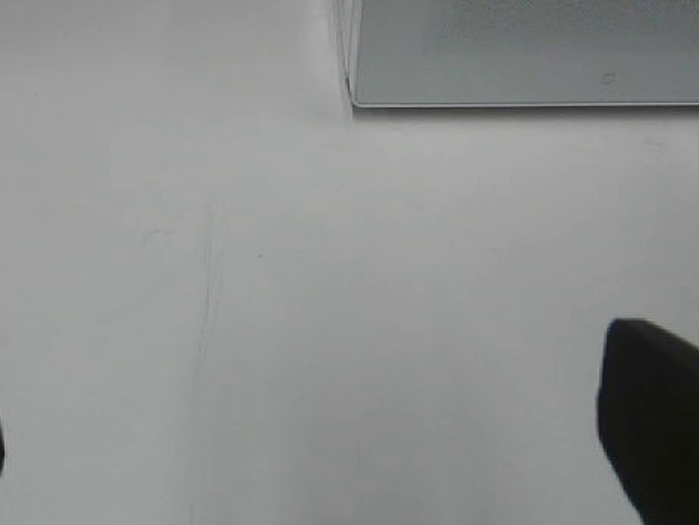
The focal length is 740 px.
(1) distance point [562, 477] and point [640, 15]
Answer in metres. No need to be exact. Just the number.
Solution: 0.30
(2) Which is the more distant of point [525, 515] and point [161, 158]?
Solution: point [161, 158]
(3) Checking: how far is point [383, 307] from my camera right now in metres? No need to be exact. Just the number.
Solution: 0.45
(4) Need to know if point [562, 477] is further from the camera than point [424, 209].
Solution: no
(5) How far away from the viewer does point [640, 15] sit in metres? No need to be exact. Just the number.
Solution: 0.49
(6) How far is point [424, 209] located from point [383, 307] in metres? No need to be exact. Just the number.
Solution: 0.09
